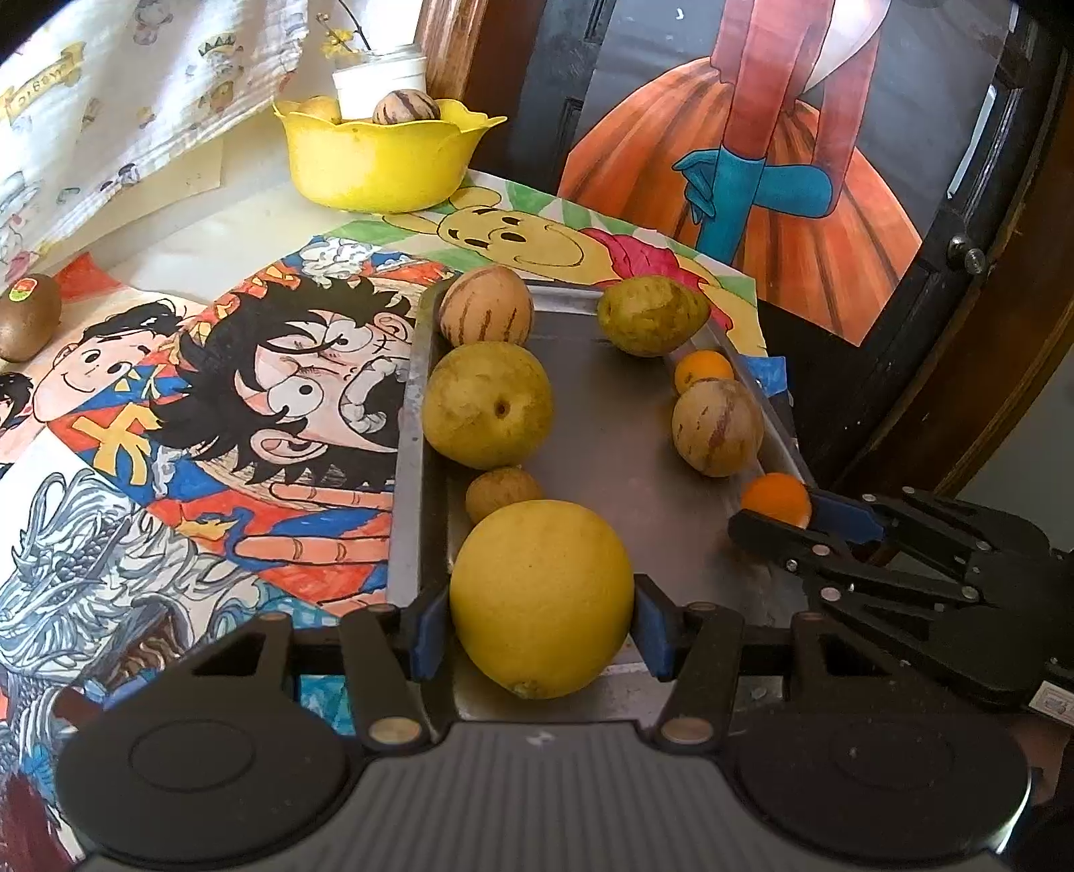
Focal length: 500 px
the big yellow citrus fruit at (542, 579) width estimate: 1.9 inches
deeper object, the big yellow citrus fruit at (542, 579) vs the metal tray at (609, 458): The metal tray
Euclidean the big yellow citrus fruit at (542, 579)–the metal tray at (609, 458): 4.9 inches
